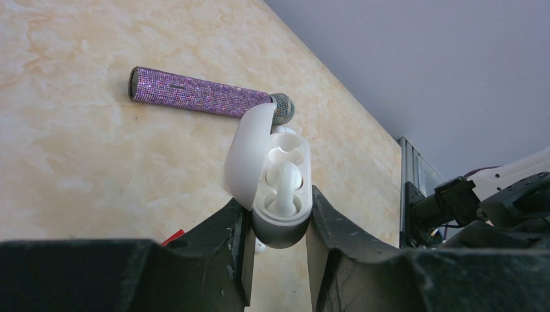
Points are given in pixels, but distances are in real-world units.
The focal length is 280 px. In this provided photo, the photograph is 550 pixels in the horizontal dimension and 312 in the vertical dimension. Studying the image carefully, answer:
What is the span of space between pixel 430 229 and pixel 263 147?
59.1cm

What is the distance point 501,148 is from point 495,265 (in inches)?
37.05

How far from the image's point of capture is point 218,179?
0.33 metres

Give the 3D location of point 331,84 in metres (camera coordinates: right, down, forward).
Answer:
(0.133, -0.181, 0.713)

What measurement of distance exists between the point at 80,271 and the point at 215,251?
0.04 m

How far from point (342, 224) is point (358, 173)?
47.9cm

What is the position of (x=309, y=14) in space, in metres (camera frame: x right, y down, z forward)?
(0.082, -0.384, 0.760)

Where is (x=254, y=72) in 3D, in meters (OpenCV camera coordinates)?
(-0.046, -0.152, 0.511)

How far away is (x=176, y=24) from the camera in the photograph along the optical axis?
1.442ft

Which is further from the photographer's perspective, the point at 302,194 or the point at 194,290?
the point at 302,194

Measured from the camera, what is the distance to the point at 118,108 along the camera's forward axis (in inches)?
11.73

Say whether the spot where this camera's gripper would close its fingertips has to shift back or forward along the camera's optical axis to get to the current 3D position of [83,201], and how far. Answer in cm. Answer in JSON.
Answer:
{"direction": "forward", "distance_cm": 8.4}

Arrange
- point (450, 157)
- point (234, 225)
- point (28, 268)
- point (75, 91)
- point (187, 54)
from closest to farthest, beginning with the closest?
point (28, 268), point (234, 225), point (75, 91), point (187, 54), point (450, 157)

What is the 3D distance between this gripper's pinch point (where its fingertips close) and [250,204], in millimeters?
41

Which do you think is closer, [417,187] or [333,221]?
[333,221]

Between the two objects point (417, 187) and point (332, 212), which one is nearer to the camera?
point (332, 212)

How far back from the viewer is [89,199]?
23.6cm

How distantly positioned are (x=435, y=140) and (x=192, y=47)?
0.72 meters

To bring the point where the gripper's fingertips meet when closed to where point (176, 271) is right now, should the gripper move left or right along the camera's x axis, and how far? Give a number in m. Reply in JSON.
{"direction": "left", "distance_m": 0.016}

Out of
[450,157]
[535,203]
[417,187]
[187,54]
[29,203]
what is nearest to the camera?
[29,203]

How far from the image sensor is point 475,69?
0.69 metres

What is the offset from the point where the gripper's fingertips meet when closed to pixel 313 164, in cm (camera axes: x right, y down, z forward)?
(5.7, -0.5, 32.5)

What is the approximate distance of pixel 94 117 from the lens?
0.28 m

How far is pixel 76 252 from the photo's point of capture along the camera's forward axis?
33 mm

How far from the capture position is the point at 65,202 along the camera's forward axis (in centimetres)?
22.4

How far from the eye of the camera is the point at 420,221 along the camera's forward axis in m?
0.58

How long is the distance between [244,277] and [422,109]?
81.8cm
